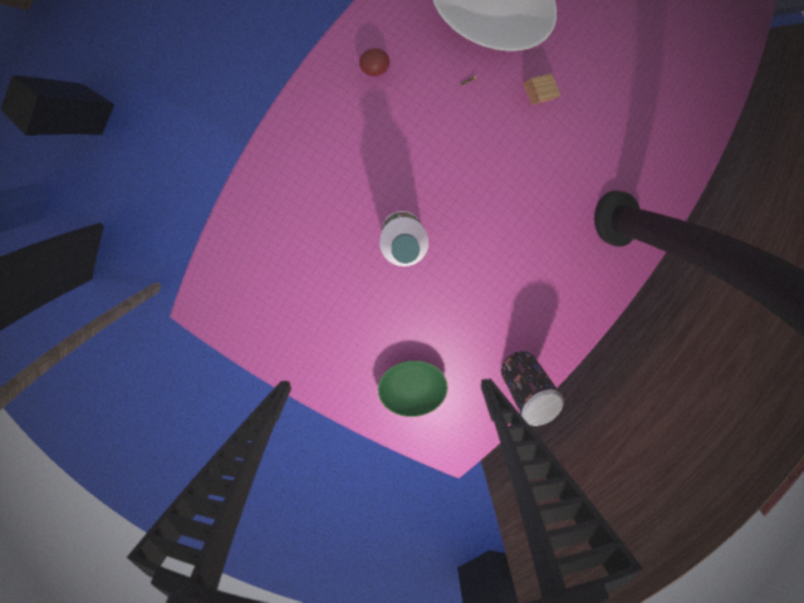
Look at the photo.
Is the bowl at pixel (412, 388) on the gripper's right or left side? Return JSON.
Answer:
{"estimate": "right"}
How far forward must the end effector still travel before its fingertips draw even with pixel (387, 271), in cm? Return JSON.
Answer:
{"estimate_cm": 32.7}
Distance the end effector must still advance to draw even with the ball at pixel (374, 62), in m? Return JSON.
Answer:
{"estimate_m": 0.295}
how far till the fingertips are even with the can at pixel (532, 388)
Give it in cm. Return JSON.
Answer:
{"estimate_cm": 22.4}
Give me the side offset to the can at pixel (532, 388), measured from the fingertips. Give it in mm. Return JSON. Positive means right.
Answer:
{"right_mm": 193}
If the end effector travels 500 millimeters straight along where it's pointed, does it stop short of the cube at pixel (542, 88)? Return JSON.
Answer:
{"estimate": false}
